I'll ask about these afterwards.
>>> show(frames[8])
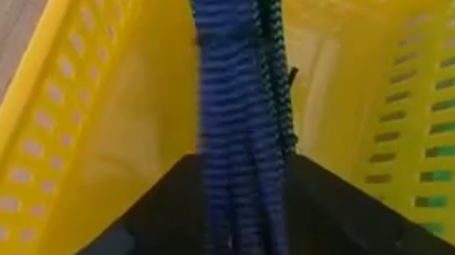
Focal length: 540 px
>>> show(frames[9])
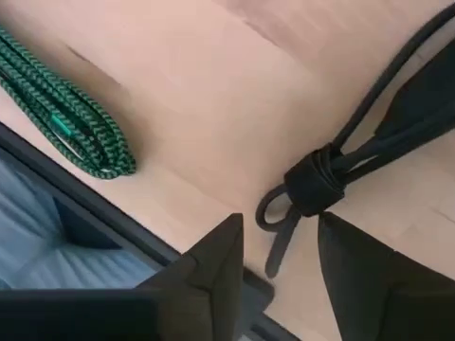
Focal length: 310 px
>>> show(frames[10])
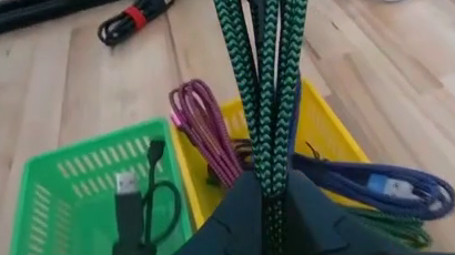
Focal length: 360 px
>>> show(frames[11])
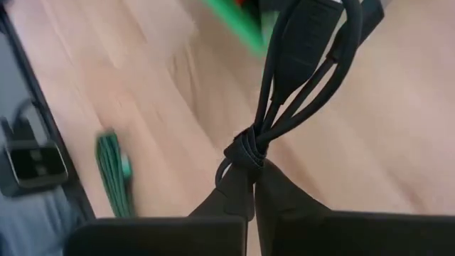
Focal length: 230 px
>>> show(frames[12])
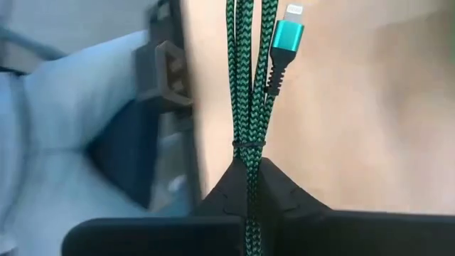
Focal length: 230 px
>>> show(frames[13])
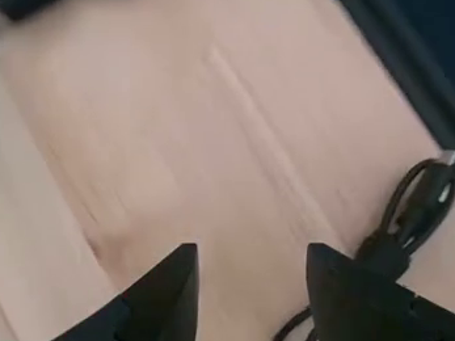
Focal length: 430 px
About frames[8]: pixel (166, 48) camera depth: 17.6 cm
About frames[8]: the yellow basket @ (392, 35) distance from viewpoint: 18.6 cm
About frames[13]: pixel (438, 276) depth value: 18.1 cm
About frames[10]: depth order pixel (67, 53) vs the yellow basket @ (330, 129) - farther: Pixel (67, 53)
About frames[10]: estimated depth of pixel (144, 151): 29.0 cm
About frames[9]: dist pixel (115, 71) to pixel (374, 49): 9.6 cm
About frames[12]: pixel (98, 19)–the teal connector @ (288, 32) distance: 120.1 cm
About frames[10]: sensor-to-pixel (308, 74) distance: 36.6 cm
